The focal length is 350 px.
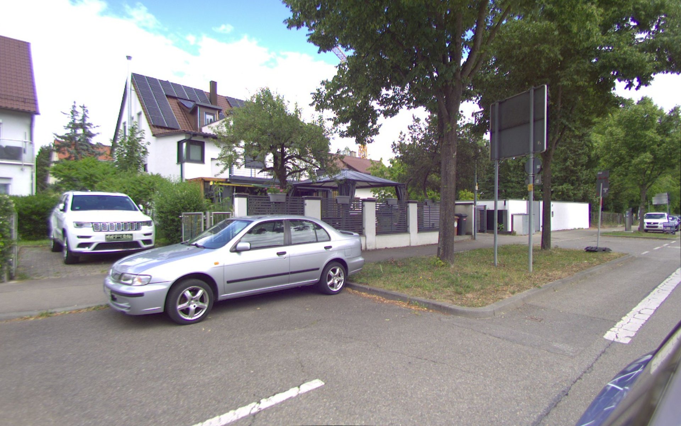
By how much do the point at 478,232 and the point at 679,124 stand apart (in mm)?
15925

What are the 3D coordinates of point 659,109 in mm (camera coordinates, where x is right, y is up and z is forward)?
(20727, 6153, 22544)

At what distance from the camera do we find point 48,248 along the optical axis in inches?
433

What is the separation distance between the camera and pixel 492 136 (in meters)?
9.47

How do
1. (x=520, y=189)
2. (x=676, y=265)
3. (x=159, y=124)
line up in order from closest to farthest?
(x=676, y=265)
(x=159, y=124)
(x=520, y=189)

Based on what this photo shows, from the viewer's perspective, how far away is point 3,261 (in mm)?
6295

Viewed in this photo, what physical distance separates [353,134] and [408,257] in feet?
14.0

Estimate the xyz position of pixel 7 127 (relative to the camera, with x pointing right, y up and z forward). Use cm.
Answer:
(-1612, 384, 1727)

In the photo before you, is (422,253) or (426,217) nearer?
(422,253)

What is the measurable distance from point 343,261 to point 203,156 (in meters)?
15.6

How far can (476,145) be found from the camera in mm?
15184

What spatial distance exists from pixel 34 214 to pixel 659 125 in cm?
3328

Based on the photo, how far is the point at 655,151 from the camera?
919 inches

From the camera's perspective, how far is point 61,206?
981cm

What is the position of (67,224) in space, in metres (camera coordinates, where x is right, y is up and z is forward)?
(-6.24, -0.35, 8.19)

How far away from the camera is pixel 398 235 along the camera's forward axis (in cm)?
1349

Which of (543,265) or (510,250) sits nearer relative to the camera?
(543,265)

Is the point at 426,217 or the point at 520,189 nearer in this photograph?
the point at 426,217

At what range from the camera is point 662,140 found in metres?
23.4

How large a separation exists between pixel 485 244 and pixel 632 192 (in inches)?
1370

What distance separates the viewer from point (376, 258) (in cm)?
1003

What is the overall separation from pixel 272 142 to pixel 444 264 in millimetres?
5862

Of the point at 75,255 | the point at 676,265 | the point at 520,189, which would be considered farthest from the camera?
the point at 520,189
